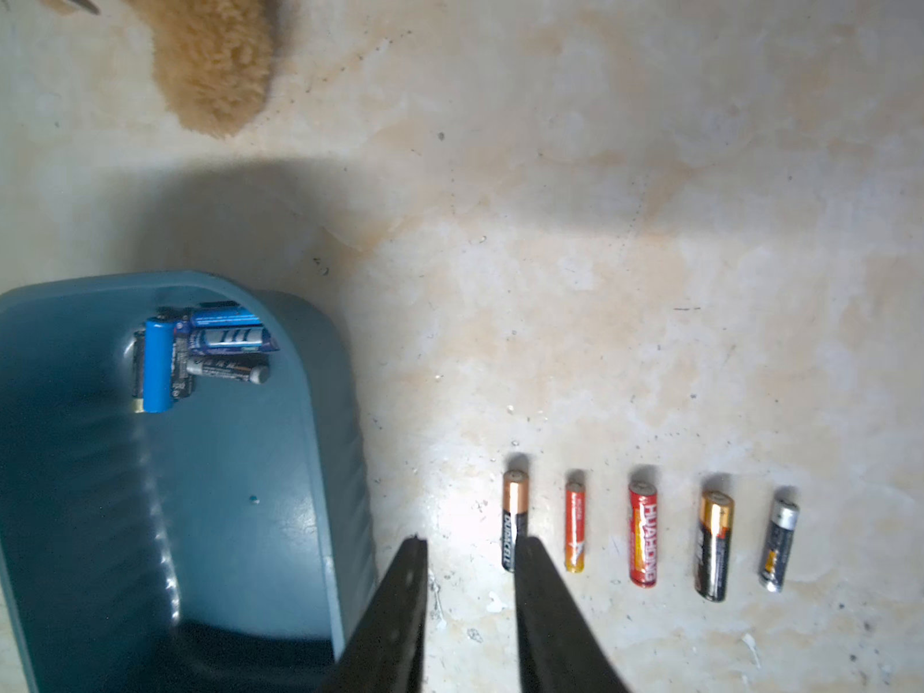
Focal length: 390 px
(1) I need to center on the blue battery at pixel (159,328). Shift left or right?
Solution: Left
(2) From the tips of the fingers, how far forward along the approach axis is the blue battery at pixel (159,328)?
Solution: 4.9 inches
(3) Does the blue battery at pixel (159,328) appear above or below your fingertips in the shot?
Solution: Above
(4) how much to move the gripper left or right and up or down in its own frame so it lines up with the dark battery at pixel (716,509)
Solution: 4.9 inches to the right / 2.5 inches down
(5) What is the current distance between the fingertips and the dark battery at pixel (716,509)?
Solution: 6.2 inches
